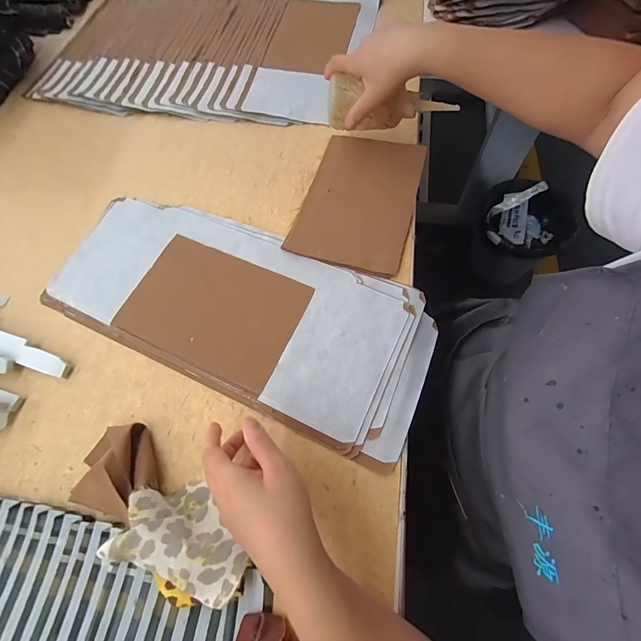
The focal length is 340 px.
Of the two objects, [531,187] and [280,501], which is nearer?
[280,501]

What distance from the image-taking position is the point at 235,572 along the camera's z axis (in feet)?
0.973

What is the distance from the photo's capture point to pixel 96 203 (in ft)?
1.558

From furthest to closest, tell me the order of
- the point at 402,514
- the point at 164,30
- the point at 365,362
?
the point at 164,30, the point at 365,362, the point at 402,514

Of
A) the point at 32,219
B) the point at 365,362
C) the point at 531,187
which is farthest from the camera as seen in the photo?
the point at 531,187

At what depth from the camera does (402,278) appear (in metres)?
0.392

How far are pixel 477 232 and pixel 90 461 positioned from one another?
43.82 inches

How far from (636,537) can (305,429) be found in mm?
247

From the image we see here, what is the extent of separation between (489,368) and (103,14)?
92.4 cm

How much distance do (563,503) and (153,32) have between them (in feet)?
2.826

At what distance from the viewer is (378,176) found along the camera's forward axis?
0.463 meters

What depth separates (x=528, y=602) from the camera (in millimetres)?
225

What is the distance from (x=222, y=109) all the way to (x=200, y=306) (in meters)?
0.328

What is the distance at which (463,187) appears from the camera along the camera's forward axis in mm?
1090

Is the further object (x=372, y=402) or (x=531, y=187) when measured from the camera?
(x=531, y=187)

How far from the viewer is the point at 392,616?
0.266 metres

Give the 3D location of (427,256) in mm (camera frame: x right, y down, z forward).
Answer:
(387, -234, 1189)

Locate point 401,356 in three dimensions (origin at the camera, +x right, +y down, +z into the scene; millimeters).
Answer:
(87, 37, 361)

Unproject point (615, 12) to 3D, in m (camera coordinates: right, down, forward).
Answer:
(0.437, -0.455, 0.450)

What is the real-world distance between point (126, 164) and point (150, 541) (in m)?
0.482

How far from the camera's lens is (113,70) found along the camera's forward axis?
22.21 inches

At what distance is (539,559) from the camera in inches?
8.47

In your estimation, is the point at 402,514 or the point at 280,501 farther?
the point at 402,514
